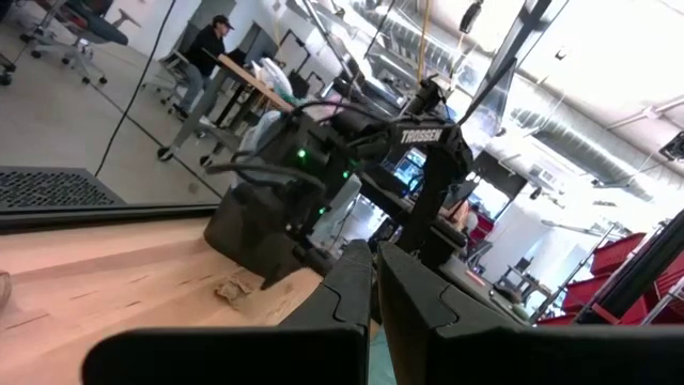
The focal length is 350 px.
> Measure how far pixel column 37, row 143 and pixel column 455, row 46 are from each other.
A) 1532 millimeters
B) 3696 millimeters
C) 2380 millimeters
B
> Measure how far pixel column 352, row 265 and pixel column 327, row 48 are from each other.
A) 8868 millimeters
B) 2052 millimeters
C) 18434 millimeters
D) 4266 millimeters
D
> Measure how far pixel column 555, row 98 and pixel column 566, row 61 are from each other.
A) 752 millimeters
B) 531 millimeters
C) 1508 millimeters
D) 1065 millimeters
B
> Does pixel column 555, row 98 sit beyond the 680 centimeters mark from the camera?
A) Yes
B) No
B
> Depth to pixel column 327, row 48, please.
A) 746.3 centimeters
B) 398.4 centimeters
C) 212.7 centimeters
B
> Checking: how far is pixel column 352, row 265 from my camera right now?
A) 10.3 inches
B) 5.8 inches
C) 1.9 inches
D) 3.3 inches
D
